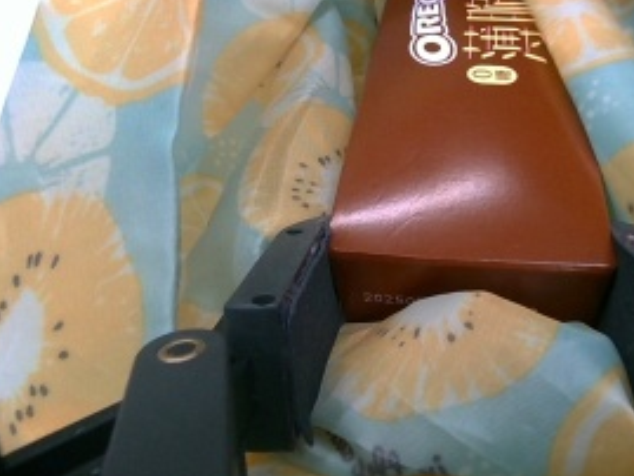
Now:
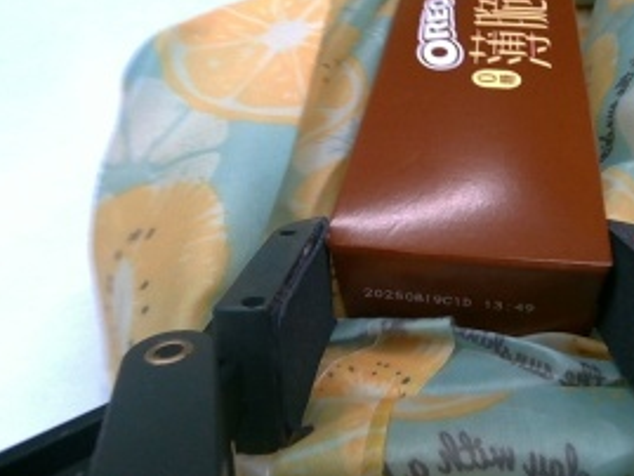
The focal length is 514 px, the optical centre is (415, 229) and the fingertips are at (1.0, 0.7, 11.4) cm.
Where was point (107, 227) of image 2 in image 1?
out of view
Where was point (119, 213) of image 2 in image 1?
[0, 222]
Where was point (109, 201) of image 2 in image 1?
out of view
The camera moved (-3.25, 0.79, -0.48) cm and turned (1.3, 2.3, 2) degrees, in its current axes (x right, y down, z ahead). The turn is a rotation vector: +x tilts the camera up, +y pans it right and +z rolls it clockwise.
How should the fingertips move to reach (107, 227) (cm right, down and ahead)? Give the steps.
Match in image 1: out of view, so can't triangulate
Depth by eye ≈ 12.0 cm
Right of the camera = (x − centre x) × depth / focal length = (107 − 415) × 12.0 / 514 = -7.2 cm
Down from the camera = (y − centre y) × depth / focal length = (227 − 229) × 12.0 / 514 = 0.0 cm
From the fingertips = (right, down, depth) − fingertips = (-7.2, 0.0, 12.0) − (1.0, 0.7, 11.4) = (-8.2, -0.7, 0.6) cm
Would the fingertips close on that exact spot? no
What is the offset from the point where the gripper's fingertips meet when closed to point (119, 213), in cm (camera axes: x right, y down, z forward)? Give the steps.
Match in image 1: (0, 222)
Lens distortion: small
Corrected for the turn = (0, 222) rotated by (-1.3, -2.3, -2) degrees = (-35, 249)
Disparity in x = -35 − 119 = -154 px
Pixels from centre = -35 − 415 = -450 px
Depth = (focal length × move right − pixels from centre × move ahead) / disparity = (514 × (-3.25) − (-450) × (-0.48)) / (-154) = (-1670.5 − 216) / (-154) = -1886.5 / (-154) = 12.2 cm
Right of the camera = (x − centre x) × depth / focal length = (119 − 415) × 12.2 / 514 = -7.0 cm
Down from the camera = (y − centre y) × depth / focal length = (213 − 229) × 12.2 / 514 = -0.4 cm
From the fingertips = (right, down, depth) − fingertips = (-7.0, -0.4, 12.2) − (1.0, 0.7, 11.4) = (-8.0, -1.1, 0.8) cm
Would the fingertips close on that exact spot? no
